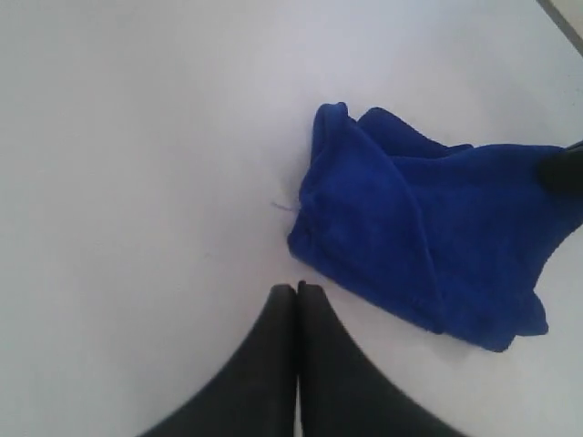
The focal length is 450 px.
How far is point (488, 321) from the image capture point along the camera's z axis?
325mm

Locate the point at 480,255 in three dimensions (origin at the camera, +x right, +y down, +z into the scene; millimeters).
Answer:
(141, 42, 333)

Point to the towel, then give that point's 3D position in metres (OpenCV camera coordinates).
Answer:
(428,236), at (0.102, 0.028, 0.330)

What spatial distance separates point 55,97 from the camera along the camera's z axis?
0.308 m

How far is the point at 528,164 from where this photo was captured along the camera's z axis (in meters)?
0.342

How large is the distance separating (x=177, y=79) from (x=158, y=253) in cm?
14.7

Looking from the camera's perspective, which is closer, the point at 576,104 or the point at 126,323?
the point at 126,323

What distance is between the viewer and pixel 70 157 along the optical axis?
0.291 metres

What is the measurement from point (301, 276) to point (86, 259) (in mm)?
135

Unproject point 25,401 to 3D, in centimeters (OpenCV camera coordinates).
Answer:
(-12.9, 10.0, 22.2)

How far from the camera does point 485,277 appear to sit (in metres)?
0.329

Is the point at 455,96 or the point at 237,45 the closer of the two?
the point at 237,45

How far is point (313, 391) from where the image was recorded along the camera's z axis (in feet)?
0.238

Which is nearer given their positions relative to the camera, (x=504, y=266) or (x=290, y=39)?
(x=504, y=266)

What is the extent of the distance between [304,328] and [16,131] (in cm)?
27.1

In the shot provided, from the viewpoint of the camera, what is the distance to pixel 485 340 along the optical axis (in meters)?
0.320

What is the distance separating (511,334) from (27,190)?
1.101ft

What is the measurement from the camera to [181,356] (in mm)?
256
